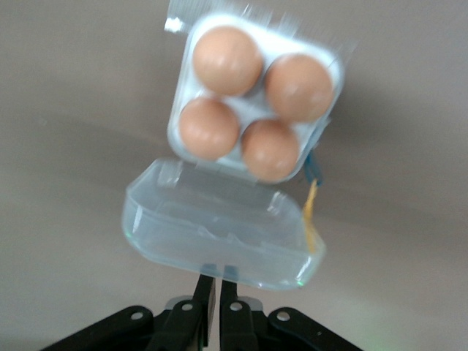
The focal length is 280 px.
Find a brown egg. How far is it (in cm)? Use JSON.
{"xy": [228, 60], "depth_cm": 16.6}
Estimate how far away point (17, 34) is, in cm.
20.4
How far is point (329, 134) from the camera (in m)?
0.24
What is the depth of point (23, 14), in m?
0.20
